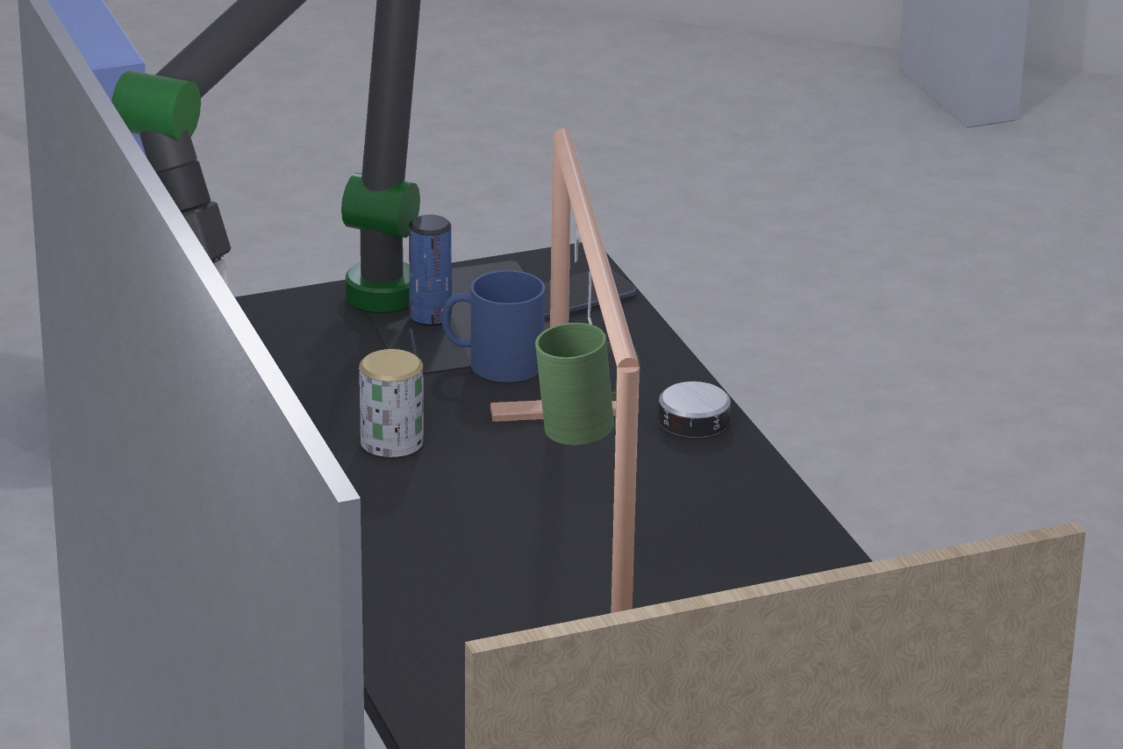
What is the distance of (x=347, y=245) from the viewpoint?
6.226 m

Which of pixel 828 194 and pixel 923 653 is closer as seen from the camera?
pixel 923 653

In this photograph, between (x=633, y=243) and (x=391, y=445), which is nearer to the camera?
(x=391, y=445)

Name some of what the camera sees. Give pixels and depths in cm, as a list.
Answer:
- can (429, 268): 407.6 cm

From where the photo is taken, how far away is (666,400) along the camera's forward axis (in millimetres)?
3895

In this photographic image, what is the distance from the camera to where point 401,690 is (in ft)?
11.211

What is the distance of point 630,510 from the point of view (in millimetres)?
3349

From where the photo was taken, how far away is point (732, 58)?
7.033 metres

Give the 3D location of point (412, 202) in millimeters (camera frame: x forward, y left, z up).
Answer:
(4116, 187, 216)

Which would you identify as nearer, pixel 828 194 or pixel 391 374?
pixel 391 374

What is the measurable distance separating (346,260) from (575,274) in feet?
6.511

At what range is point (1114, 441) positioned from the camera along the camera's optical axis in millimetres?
5612

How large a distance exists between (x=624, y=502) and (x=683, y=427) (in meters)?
0.543

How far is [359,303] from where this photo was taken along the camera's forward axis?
4.146 metres

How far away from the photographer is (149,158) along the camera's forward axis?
12.151ft

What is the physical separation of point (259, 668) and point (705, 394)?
0.849 m

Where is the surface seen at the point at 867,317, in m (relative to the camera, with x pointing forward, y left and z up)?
(5.997, -0.559, 0.104)

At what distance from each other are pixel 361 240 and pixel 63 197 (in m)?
0.447
